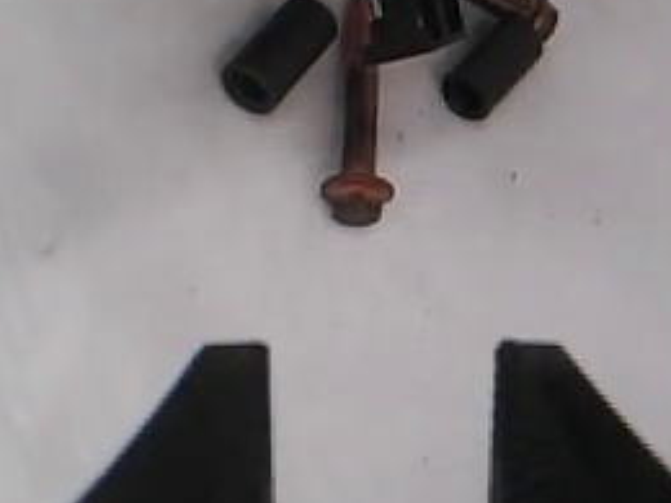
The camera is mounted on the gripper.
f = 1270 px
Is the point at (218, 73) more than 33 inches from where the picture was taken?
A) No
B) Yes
A)
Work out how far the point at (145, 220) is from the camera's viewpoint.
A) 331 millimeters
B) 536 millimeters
A)
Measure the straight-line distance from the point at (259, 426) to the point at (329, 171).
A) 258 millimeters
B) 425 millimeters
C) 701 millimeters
A)
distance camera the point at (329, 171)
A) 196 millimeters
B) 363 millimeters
B)
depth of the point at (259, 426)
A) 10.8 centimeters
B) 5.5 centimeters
A)
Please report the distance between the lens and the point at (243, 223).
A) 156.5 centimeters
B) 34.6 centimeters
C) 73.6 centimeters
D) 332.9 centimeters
B)
